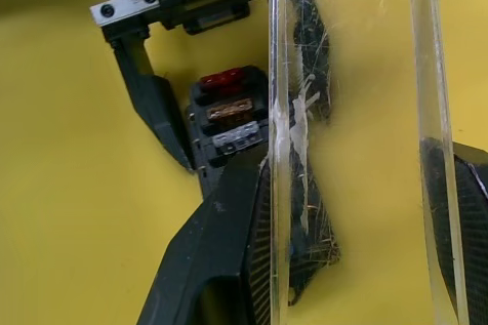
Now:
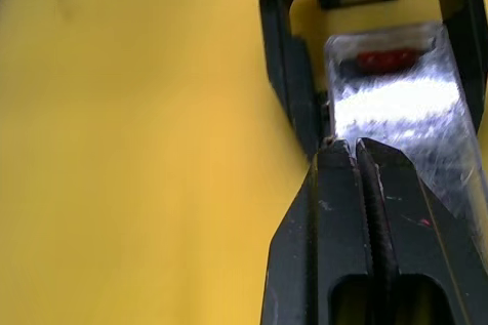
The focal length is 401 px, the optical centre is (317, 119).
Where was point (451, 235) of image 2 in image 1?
on the gripper
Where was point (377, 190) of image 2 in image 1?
on the gripper
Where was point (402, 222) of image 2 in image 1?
on the gripper
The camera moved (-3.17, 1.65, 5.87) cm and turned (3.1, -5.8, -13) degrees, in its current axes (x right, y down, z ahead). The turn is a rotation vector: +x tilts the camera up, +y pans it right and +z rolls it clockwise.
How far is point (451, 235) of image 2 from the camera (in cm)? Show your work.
Same point in image 1: it moves with the camera, so can't triangulate
Depth by eye ≈ 6.4 cm
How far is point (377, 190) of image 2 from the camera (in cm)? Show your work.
Same point in image 1: it moves with the camera, so can't triangulate
Depth by eye ≈ 7.1 cm
